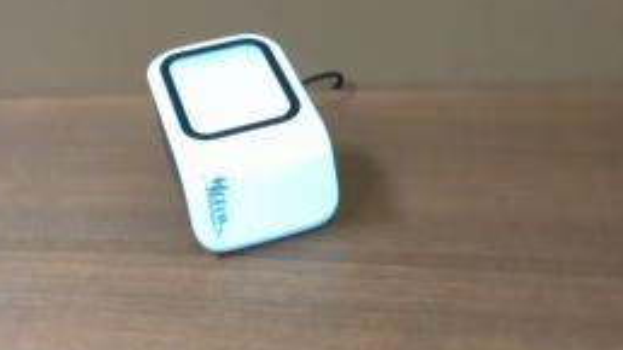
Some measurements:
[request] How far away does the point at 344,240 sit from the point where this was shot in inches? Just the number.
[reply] 18
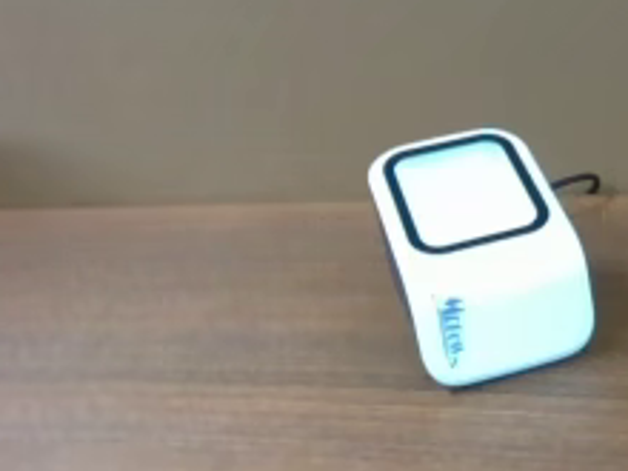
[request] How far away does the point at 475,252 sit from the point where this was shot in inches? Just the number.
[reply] 17
